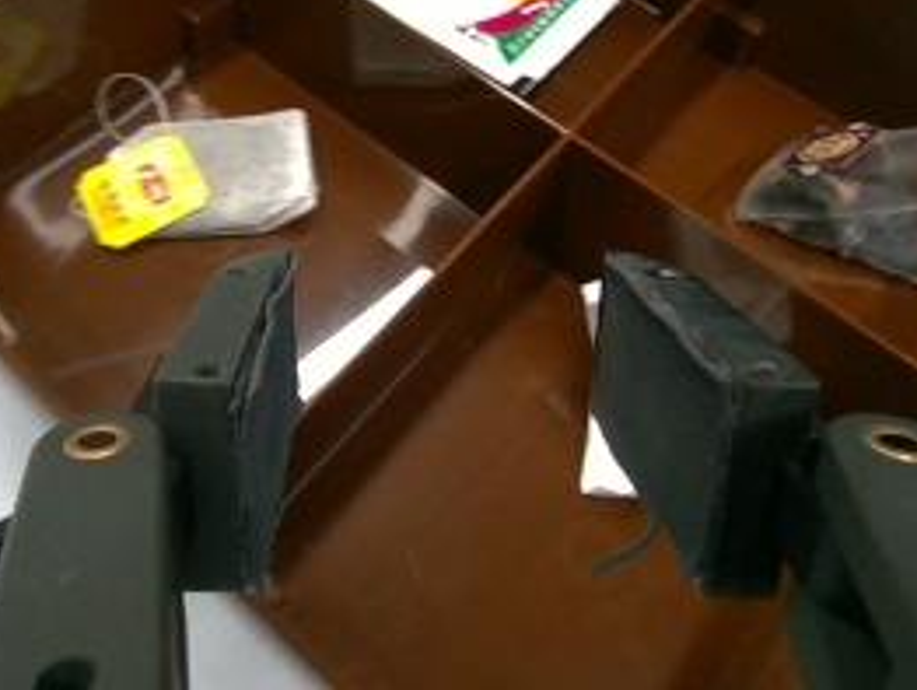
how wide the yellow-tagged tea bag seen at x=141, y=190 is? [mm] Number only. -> 33
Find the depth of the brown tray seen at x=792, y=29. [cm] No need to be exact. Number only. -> 25
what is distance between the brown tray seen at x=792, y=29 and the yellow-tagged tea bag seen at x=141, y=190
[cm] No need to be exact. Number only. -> 22
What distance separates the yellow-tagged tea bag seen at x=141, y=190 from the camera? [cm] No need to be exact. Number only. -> 21
